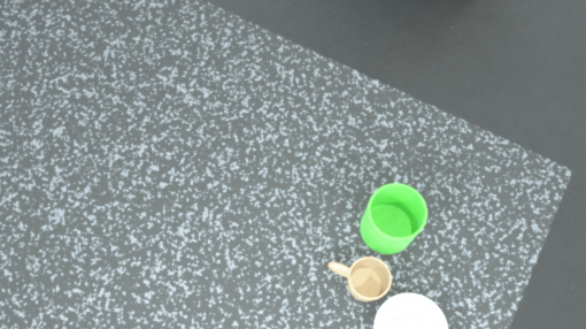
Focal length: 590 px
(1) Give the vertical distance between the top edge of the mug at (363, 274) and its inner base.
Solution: About 57 millimeters.
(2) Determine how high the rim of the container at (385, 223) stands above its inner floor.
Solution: About 104 millimeters.
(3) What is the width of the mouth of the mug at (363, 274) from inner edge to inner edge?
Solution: About 67 millimeters.
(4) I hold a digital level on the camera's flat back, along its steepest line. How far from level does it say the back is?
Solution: About 22°.
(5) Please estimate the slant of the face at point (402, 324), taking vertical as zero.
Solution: About 90°.
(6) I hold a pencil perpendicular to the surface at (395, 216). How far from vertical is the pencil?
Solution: About 0°.
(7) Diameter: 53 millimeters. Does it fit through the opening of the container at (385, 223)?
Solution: Yes.
